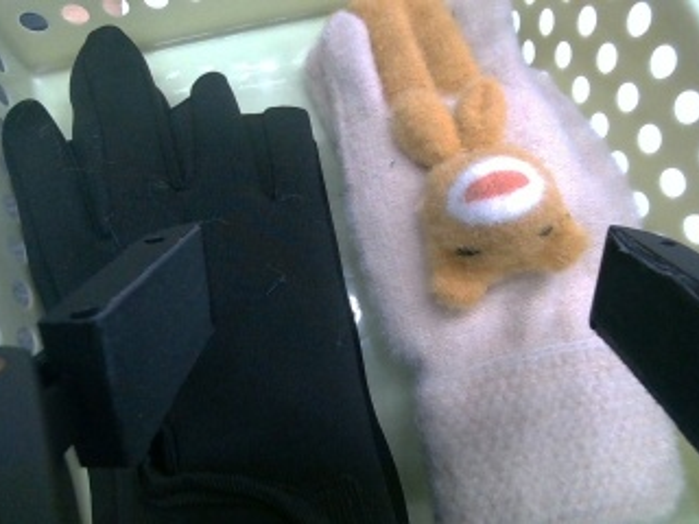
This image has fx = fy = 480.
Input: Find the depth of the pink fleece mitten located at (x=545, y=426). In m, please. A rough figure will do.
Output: 0.12m, roughly.
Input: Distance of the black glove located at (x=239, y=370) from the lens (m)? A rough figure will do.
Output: The camera is 0.13m from the black glove located at (x=239, y=370).
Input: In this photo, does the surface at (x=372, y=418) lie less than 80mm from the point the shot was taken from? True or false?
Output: False.
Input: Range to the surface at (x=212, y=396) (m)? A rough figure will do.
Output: The surface at (x=212, y=396) sits about 0.13m away.
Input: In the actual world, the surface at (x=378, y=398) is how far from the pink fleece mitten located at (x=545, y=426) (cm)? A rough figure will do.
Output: That's roughly 5cm.
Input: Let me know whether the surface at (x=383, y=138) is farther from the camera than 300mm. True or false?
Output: False.
